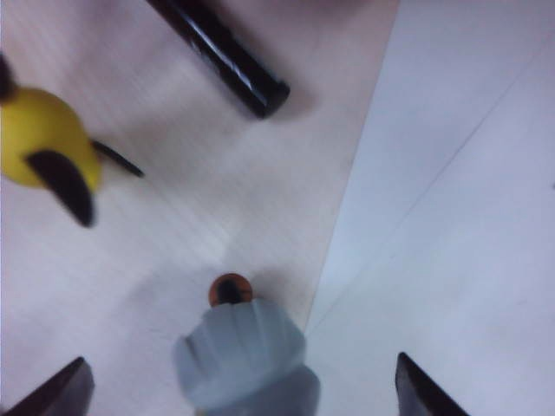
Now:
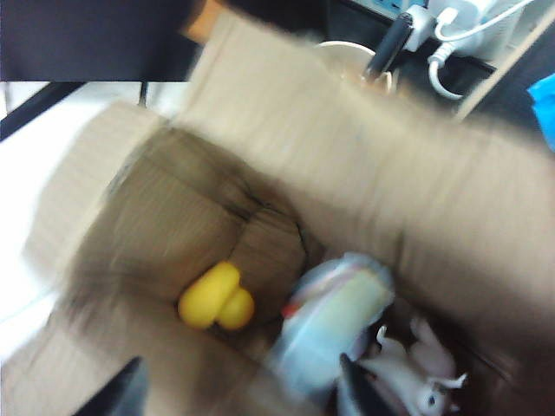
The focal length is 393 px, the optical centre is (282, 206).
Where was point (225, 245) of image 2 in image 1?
out of view
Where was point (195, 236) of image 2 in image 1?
out of view
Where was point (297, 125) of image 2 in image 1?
out of view
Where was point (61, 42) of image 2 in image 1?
out of view
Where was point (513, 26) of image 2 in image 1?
out of view
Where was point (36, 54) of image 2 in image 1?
out of view
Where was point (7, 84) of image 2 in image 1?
out of view
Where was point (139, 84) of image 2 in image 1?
out of view
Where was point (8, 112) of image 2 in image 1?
out of view
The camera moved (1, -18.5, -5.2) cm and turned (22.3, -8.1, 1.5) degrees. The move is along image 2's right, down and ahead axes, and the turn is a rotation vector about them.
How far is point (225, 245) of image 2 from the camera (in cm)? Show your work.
Match in image 1: out of view, so can't triangulate
Estimated depth ≈ 27.3 cm
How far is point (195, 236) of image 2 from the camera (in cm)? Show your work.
Match in image 1: out of view, so can't triangulate
Estimated depth ≈ 24.4 cm
